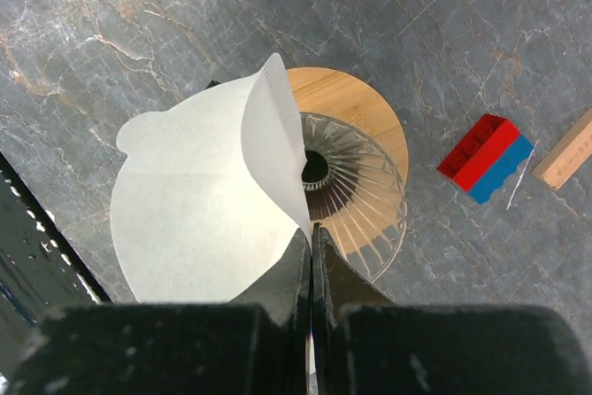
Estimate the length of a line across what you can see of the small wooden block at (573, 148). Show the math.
Real size ≈ 2.8 cm
Endpoints: (562, 138), (586, 160)
Size in the image = √((586 − 562)² + (160 − 138)²) = 33 px
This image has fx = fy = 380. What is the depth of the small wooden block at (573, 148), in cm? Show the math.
Depth = focal length × real size / size in the image = 380 × 2.8 / 33 = 32.2 cm
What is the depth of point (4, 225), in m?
0.30
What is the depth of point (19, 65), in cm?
27.0
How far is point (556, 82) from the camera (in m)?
0.33
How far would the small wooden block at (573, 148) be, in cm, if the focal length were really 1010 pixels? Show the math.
Depth = focal length × real size / size in the image = 1010 × 2.8 / 33 = 85.7 cm
